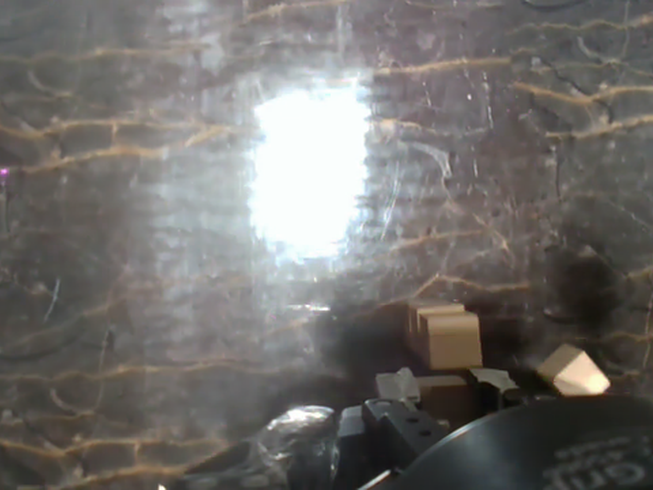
What's the depth of the surface at (x=418, y=191) in this frame? Tell me briefly. -> Around 11.5 inches.
How much distance lies between the surface at (x=301, y=274) and the surface at (x=621, y=97), point to point? Tell me briefly. -> Around 6.8 inches, point to point.
Distance of the surface at (x=621, y=97) from the lens? Answer in a sentence. -> It's about 11.5 inches away.
dist the surface at (x=418, y=191) to the surface at (x=418, y=93)? Tell me briefly. -> About 1.8 inches apart.
So how far away from us is the surface at (x=319, y=274) in this picture? Tell me briefly. -> Around 11.5 inches.
